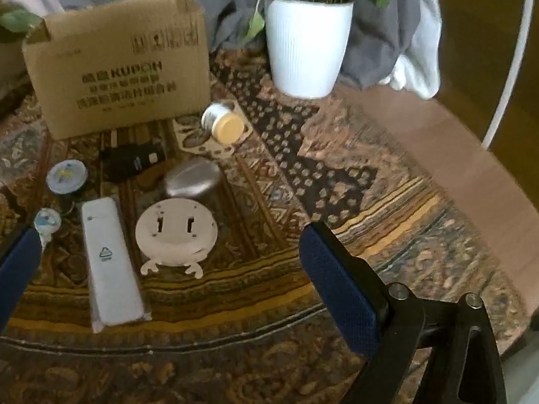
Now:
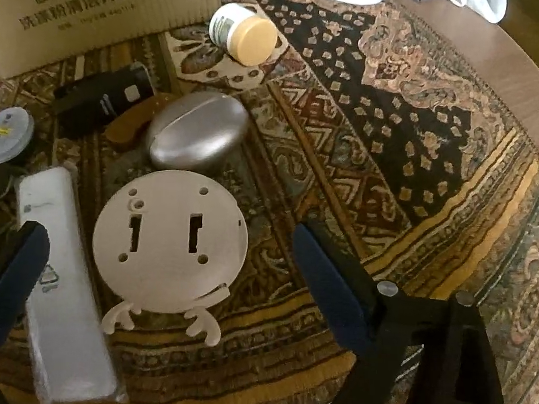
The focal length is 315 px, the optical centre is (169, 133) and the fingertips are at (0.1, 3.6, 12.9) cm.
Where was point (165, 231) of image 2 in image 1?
[175, 224]
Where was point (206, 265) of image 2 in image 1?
[196, 238]
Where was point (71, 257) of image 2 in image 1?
[118, 244]
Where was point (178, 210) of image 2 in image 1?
[182, 214]
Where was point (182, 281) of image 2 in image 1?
[184, 245]
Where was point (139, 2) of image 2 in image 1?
[157, 98]
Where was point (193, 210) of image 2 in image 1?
[190, 215]
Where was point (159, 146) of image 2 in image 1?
[170, 187]
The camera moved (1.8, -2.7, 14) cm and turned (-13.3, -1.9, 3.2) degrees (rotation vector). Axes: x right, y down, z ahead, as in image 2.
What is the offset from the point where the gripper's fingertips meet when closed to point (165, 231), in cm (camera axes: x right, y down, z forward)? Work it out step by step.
In image 1: (175, 224)
Lens distortion: small
With the camera's turn undone = (175, 224) rotated by (13.3, 1.9, -3.2) degrees = (188, 148)
Parallax in y = 148 - 231 = -83 px
Pixels from centre = 148 - 133 = 15 px
Depth = (focal length * move down - pixels from centre * move ahead) / parallax = (315 * (-2.7) - 15 * 14) / (-83) = (-850.5 - 210) / (-83) = -1060.5 / (-83) = 12.8 cm
Right of the camera = (x - centre x) * depth / focal length = (165 - 169) * 12.8 / 315 = -0.2 cm
Down from the camera = (y - centre y) * depth / focal length = (231 - 133) * 12.8 / 315 = 4.0 cm
From the fingertips = (right, down, depth) - fingertips = (-0.2, 4.0, 12.8) - (0.1, 3.6, 12.9) = (-0.3, 0.4, -0.1) cm
If I closed now, would that point be between the fingertips? yes
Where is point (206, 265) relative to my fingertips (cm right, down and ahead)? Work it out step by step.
In image 1: (196, 238)
Lens distortion: small
With the camera's turn undone = (196, 238) rotated by (13.3, 1.9, -3.2) degrees = (209, 160)
Parallax in y = 160 - 265 = -105 px
Pixels from centre = 160 - 133 = 27 px
Depth = (focal length * move down - pixels from centre * move ahead) / parallax = (315 * (-2.7) - 27 * 14) / (-105) = (-850.5 - 378) / (-105) = -1228.5 / (-105) = 11.7 cm
Right of the camera ≈ 1.5 cm
Down from the camera ≈ 5.2 cm
From the fingertips = (right, down, depth) - fingertips = (1.5, 5.2, 11.7) - (0.1, 3.6, 12.9) = (1.4, 1.6, -1.2) cm
If I closed now, would that point be between the fingertips? maybe
